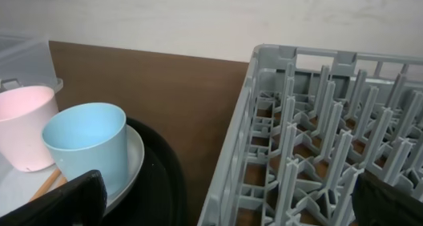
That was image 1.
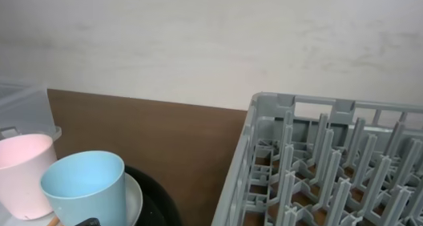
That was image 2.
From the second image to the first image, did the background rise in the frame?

Yes

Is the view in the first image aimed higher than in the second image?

No

